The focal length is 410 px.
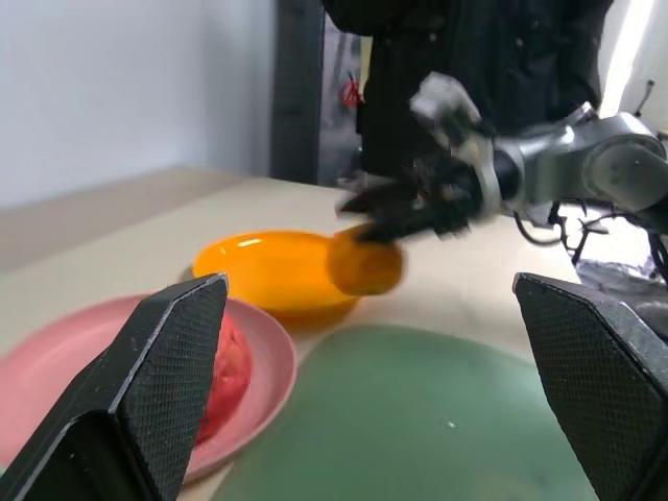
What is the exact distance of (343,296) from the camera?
1.363ft

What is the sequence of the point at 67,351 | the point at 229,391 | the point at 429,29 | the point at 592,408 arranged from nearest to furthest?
1. the point at 592,408
2. the point at 229,391
3. the point at 67,351
4. the point at 429,29

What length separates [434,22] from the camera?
83.7cm

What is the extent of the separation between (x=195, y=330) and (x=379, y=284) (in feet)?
0.93

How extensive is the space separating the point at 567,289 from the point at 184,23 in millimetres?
989

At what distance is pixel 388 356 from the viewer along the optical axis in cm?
34.0

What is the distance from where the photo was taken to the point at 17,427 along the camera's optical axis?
236mm

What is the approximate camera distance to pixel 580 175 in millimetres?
333

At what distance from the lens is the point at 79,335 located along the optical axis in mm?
316

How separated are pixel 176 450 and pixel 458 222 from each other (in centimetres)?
29.8

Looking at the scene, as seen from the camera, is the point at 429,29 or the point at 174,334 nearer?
the point at 174,334

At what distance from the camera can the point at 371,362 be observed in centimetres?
33.1

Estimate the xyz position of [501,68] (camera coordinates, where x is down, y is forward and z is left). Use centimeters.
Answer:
(-38.3, 84.2, -34.9)

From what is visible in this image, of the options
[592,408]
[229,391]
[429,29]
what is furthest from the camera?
[429,29]

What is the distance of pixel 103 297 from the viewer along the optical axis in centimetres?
39.1

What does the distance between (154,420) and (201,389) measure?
0.74 inches

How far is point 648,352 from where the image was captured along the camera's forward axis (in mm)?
62

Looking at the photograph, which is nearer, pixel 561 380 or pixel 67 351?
pixel 561 380

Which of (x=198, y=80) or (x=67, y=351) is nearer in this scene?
(x=67, y=351)

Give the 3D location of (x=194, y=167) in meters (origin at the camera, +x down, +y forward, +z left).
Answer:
(-0.193, 0.929, 0.316)

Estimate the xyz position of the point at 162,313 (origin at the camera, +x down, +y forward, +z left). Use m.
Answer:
(0.011, 0.071, 0.030)

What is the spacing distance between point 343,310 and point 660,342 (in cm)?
33.9
